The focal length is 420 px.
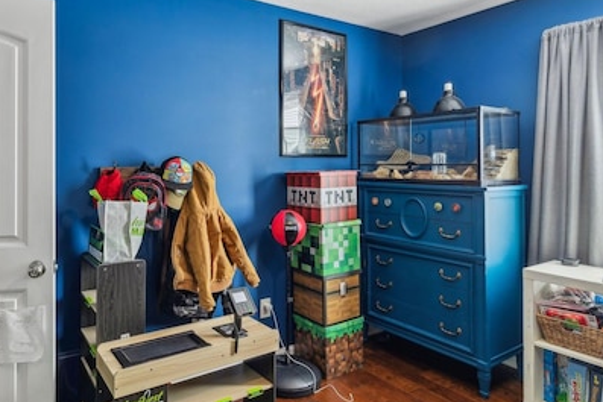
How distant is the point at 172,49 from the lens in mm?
2309

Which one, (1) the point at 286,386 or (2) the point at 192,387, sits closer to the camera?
(2) the point at 192,387

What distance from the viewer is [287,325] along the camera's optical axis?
2.94m

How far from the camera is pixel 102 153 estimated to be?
209 cm

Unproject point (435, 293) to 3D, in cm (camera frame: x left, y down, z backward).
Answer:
(-79, 56, -281)

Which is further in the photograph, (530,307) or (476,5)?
(476,5)

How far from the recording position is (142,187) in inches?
80.7

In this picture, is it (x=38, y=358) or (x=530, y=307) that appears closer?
(x=38, y=358)

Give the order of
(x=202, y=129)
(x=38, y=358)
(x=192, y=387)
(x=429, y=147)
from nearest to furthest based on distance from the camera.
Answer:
(x=38, y=358) < (x=192, y=387) < (x=202, y=129) < (x=429, y=147)

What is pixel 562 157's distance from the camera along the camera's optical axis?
108 inches

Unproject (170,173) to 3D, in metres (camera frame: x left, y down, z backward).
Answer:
(0.71, -0.15, -2.20)

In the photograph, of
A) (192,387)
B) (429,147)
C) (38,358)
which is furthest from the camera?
(429,147)

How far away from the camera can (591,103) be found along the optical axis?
2.61 m

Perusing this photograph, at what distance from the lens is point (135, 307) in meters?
1.86

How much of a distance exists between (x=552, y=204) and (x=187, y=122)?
7.23 feet

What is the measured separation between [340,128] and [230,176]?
1.02 m

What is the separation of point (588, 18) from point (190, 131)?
7.73 ft

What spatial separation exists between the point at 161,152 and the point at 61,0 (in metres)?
0.92

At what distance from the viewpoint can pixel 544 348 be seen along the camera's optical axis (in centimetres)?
249

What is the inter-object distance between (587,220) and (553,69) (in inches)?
35.4

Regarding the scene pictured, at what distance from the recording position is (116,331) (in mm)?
1822

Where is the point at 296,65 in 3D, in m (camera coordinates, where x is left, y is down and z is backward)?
(0.05, -0.94, -2.90)

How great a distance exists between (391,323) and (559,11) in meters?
2.19
